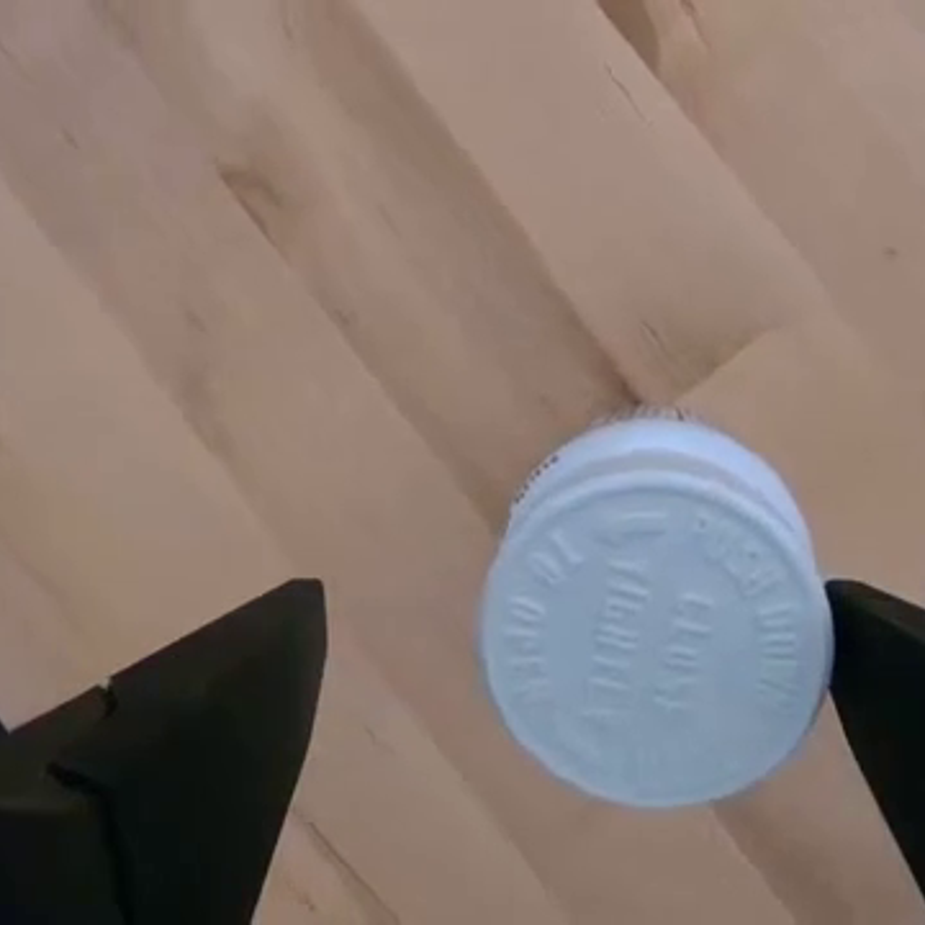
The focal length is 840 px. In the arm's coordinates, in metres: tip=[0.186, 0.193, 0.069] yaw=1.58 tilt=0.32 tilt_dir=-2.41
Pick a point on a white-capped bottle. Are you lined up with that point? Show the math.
White-capped bottle: at (653, 612)
Spot straight below the gripper: (583, 609)
Gap right in the picture ~ 0.009 m
Gap up in the picture ~ 0.004 m
Picture right, in the arm's axes = (cos(yaw), sin(yaw)) = (cos(1.58), sin(1.58)) = (-0.009, 1.000)
Picture up, in the arm's axes = (-sin(yaw), cos(yaw)) = (-1.000, -0.009)
Move = gap right * picture right + gap up * picture up = 0.009 * (-0.009, 1.000) + 0.004 * (-1.000, -0.009) = (-0.004, 0.009) m
Goal = tip + move = (0.186, 0.193) + (-0.004, 0.009) = (0.182, 0.202) m
Length of the move = sqrt((-0.004)**2 + 0.009**2) = 0.010 m
Lined up (within 0.02 m)? 0.010 < 0.02, so yes
